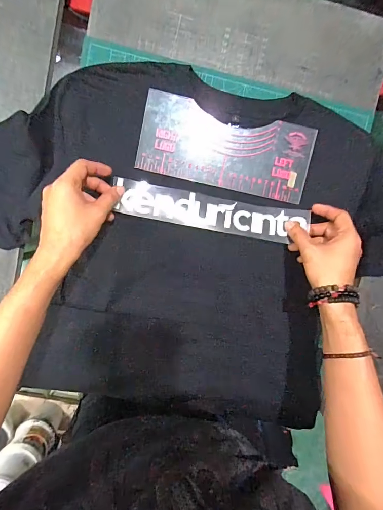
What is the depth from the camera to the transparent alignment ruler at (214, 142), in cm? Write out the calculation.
Opposite edges: (141, 128), (309, 166)
True size across the line of sight ≈ 25.9 cm
Size in pixels = √((309 - 141)² + (166 - 128)²) = 172 px
Focal length ≈ 310 px
Depth = focal length · true size / size in pixels = 310 · 25.9 / 172 = 46.7 cm
